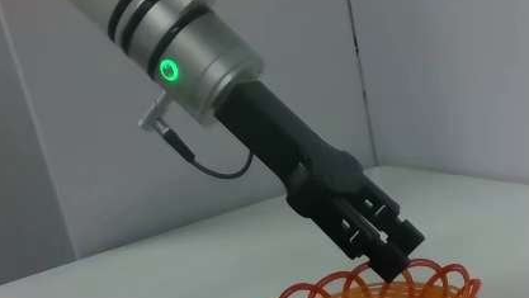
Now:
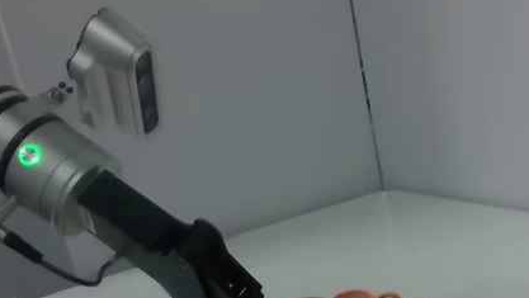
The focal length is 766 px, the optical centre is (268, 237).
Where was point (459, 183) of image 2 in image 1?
[455, 157]
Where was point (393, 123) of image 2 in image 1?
[388, 99]
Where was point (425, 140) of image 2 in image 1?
[420, 114]
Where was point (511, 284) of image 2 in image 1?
[509, 251]
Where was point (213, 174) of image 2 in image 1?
[210, 150]
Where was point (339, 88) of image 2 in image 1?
[334, 64]
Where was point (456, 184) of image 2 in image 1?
[451, 158]
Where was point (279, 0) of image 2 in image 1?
out of view
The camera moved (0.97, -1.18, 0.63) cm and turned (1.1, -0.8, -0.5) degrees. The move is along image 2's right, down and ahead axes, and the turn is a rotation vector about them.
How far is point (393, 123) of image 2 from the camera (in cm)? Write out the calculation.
In image 1: (388, 99)
Lens distortion: small
Without the rotation = (388, 99) rotated by (-1.1, 0.8, 0.5) degrees = (400, 115)
Disparity in y = 115 - 123 = -8 px, too small to triangulate
Depth ~ 92.6 cm
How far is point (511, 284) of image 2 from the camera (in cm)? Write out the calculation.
In image 1: (509, 251)
Lens distortion: small
Without the rotation = (509, 251) rotated by (-1.1, 0.8, 0.5) degrees = (521, 268)
Disparity in y = 268 - 284 = -16 px
Pixels from centre = 268 - 237 = 31 px
Depth = (focal length * move down - pixels from centre * move ahead) / disparity = (766 * (-1.18) - 31 * 0.63) / (-16) = (-903.88 - 19.53) / (-16) = -923.41 / (-16) = 57.7 cm
